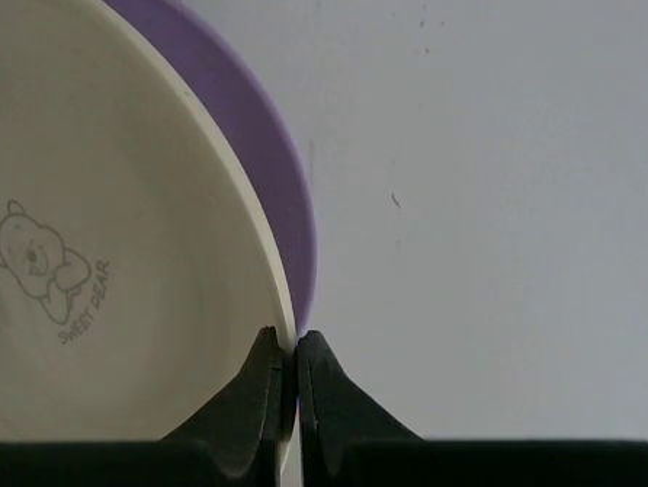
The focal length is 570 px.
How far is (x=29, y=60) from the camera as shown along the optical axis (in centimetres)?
13.9

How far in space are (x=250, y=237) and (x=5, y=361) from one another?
0.357 ft

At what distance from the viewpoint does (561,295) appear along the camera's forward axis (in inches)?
17.64

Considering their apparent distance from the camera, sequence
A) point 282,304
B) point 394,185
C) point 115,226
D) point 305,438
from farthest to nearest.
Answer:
point 394,185
point 115,226
point 282,304
point 305,438

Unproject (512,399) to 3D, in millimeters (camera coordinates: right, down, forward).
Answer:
(159, 132, 487)

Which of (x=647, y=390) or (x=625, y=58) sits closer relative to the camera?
(x=625, y=58)

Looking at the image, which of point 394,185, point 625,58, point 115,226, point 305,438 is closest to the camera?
point 305,438

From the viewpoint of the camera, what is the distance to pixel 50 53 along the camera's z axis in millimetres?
136

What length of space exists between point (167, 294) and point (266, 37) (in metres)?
0.313

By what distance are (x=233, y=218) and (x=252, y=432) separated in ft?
0.207

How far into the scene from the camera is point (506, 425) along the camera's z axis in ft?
1.625

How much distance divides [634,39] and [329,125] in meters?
0.211

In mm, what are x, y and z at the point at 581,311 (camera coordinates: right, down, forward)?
(200, 53, 448)

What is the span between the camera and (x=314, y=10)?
1.357ft

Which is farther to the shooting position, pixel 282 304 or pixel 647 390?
pixel 647 390

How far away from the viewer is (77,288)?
16.7cm

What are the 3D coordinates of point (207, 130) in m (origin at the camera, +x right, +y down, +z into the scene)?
(-0.025, -0.024, 0.120)

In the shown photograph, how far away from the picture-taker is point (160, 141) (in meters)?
0.137

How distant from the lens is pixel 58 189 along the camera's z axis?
158 millimetres

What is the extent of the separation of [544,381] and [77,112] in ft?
1.433

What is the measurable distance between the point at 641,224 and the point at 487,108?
0.456 feet

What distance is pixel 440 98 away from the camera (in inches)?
16.46

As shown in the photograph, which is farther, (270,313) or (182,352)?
(182,352)
